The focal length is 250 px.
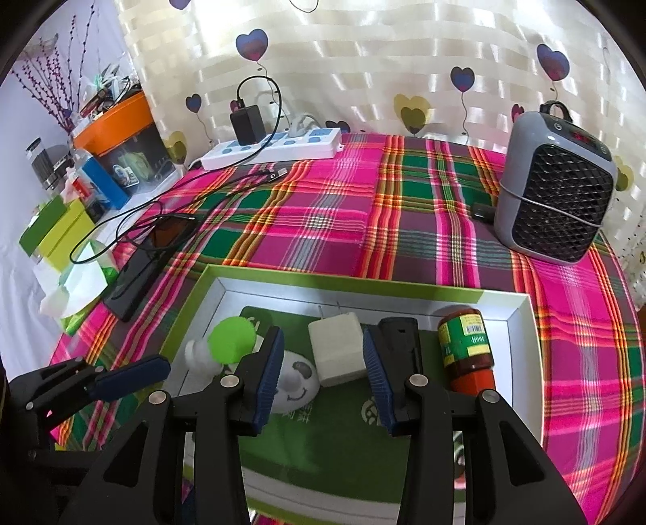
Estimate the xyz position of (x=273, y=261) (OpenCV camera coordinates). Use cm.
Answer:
(-4.3, -0.8, 22.1)

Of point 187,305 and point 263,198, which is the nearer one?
point 187,305

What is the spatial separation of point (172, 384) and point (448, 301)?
0.658ft

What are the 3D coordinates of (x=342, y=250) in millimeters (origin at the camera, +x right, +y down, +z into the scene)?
(19, -18, 217)

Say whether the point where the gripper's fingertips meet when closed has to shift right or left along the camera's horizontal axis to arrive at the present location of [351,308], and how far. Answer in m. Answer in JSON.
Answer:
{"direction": "right", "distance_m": 0.020}

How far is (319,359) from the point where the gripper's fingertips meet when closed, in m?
0.02

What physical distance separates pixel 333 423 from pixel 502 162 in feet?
1.38

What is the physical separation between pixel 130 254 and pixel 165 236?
79 millimetres

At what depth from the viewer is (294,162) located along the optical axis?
1.151 feet

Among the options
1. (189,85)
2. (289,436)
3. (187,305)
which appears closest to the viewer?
(289,436)

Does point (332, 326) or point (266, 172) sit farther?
point (266, 172)

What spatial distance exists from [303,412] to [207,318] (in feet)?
0.35

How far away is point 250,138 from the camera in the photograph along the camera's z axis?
363 millimetres

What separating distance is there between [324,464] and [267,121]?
0.52 meters

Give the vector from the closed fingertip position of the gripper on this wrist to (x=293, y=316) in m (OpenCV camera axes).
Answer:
(-0.021, -0.003, 0.051)

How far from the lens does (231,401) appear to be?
0.07 m

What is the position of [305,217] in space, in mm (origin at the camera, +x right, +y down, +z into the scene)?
(-17, -55, 250)

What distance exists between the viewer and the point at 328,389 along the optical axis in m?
0.14

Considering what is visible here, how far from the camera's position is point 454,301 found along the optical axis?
143 mm

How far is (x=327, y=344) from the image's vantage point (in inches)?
5.62

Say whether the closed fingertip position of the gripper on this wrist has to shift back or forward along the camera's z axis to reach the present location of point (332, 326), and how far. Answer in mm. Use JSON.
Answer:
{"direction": "forward", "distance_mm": 20}

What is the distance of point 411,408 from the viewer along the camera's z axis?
67 mm

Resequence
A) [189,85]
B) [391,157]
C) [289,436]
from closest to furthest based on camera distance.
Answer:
[289,436] → [391,157] → [189,85]

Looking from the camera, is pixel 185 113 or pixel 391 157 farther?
pixel 185 113

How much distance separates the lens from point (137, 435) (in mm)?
45

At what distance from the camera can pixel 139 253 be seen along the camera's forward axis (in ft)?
0.85

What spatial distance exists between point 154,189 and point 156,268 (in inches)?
12.21
